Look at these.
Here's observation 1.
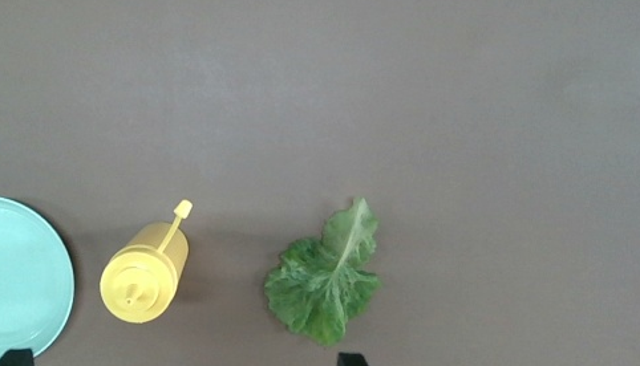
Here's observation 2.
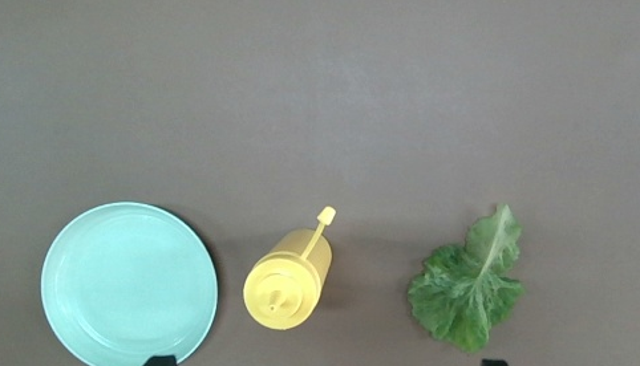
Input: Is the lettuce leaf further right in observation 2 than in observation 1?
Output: yes
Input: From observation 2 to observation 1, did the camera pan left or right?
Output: right
